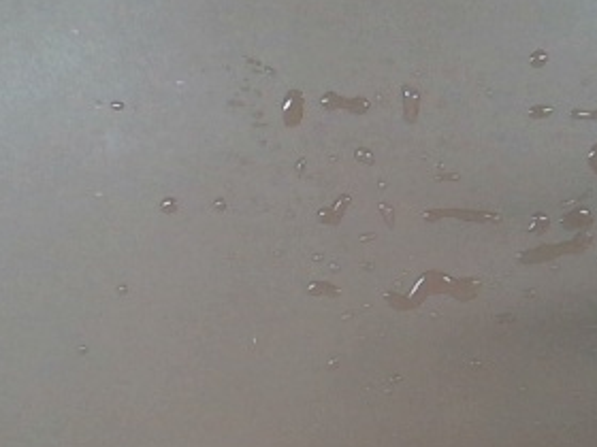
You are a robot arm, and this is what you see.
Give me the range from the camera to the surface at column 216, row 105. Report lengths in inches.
about 23.8 inches
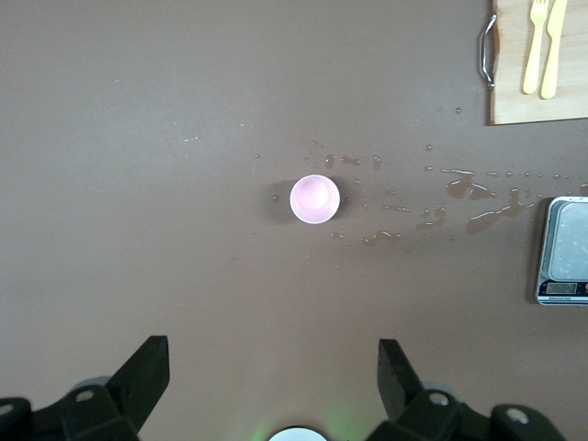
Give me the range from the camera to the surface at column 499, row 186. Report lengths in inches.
about 25.1 inches
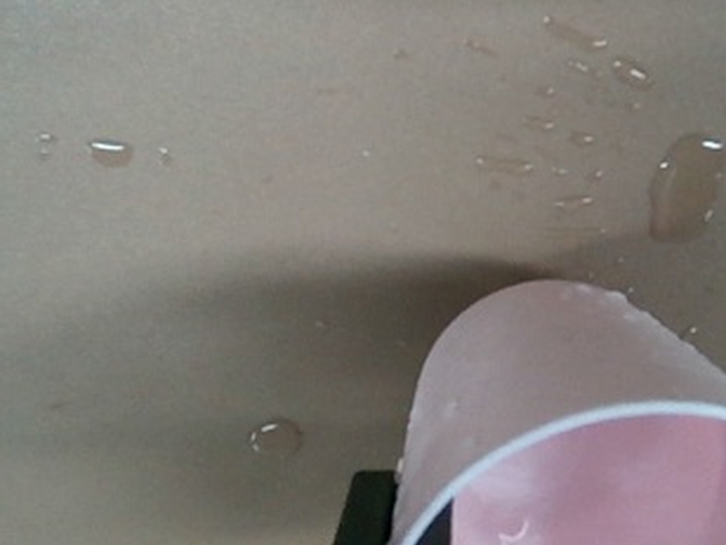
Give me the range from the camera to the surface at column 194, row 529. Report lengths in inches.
about 9.7 inches
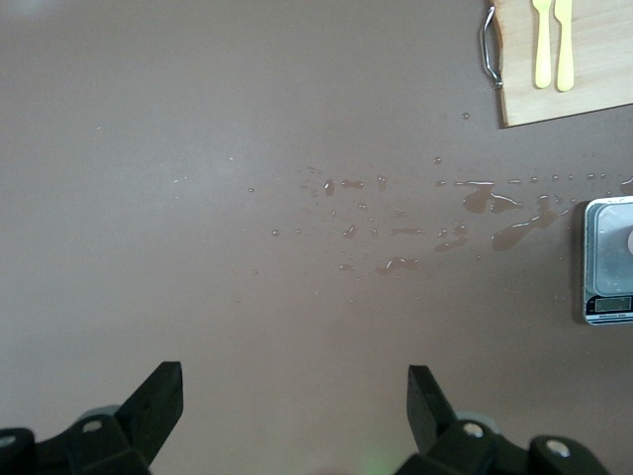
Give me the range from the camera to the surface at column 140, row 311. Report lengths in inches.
about 26.2 inches
